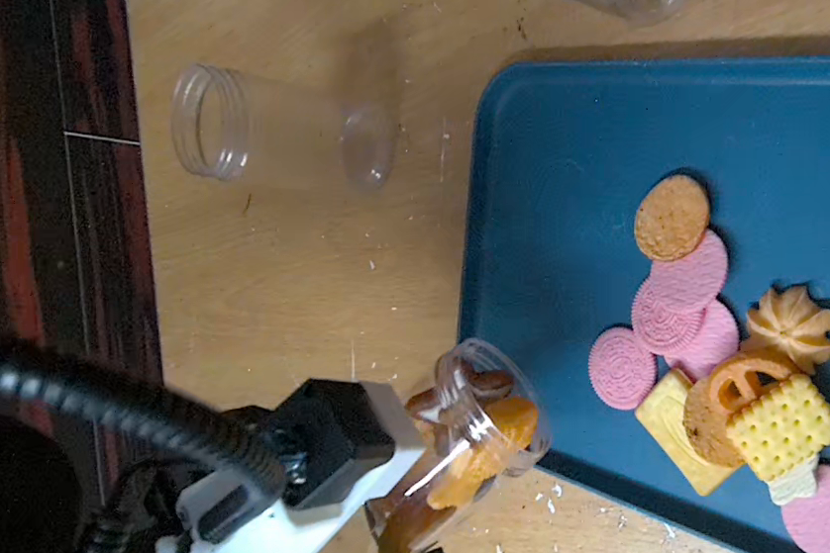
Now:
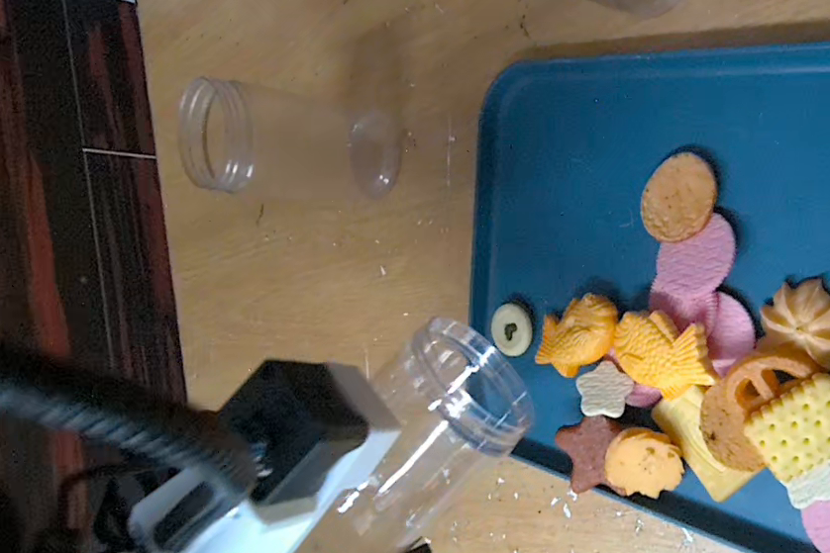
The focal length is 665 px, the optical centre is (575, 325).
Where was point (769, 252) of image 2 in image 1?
[756, 256]
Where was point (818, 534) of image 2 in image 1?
[797, 530]
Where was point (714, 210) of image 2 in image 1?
[707, 228]
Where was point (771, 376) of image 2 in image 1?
[754, 378]
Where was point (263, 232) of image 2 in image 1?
[250, 223]
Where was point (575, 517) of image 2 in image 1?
[559, 513]
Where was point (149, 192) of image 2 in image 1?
[131, 179]
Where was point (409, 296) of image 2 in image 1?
[397, 290]
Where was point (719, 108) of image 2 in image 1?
[712, 116]
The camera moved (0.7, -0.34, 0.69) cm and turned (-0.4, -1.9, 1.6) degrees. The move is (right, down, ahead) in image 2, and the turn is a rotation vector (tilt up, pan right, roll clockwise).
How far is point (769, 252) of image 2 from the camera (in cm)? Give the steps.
Match in image 1: (756, 256)
Lens distortion: small
Without the rotation = (756, 256) rotated by (0.4, 1.9, -1.6) degrees = (778, 245)
Parallax in x = 778 − 769 = 9 px, too small to triangulate
Estimated depth ≈ 31.3 cm
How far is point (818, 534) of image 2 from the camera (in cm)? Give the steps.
Match in image 1: (797, 530)
Lens distortion: small, but non-square pixels can throw off triangulation
Estimated depth ≈ 30.6 cm
